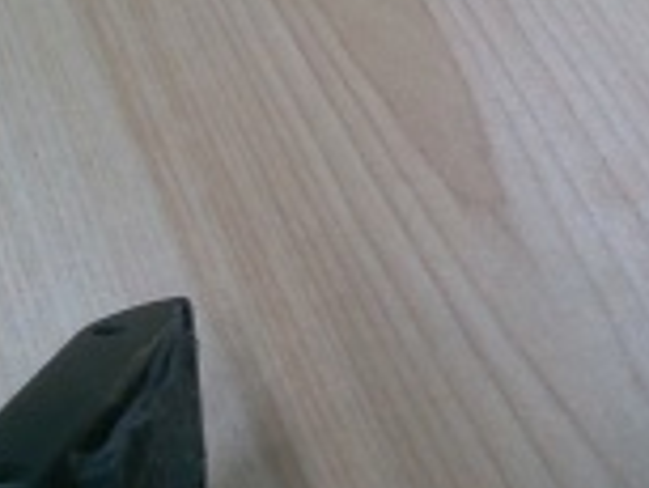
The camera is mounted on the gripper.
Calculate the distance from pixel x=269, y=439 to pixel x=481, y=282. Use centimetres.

Close to 3.2 centimetres.

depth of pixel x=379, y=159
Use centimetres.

That's 12.5 centimetres.

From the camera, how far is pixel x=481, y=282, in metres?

Estimated at 0.114 metres.

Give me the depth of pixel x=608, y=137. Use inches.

It's roughly 4.8 inches from the lens.

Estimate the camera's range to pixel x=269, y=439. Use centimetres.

10.8 centimetres.

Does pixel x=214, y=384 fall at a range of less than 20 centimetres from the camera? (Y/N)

Y.

